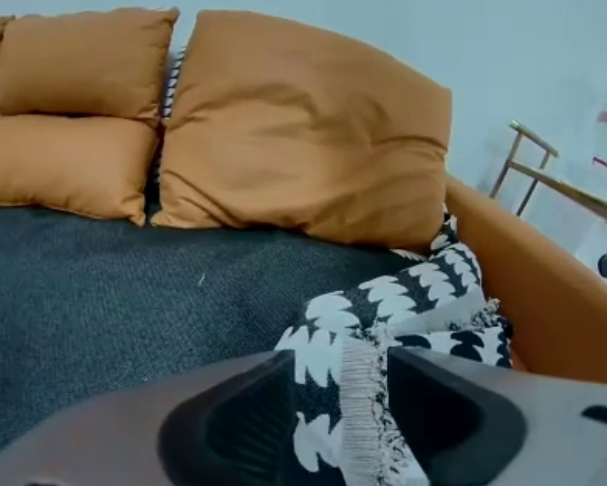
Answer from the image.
For this image, determine the depth of the spot at pixel (415,82). (Unit: inches) Return JSON. -> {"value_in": 13.6}
From the camera's point of view, is the blanket near (355,448) more than 2 in away? Return JSON. -> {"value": true}
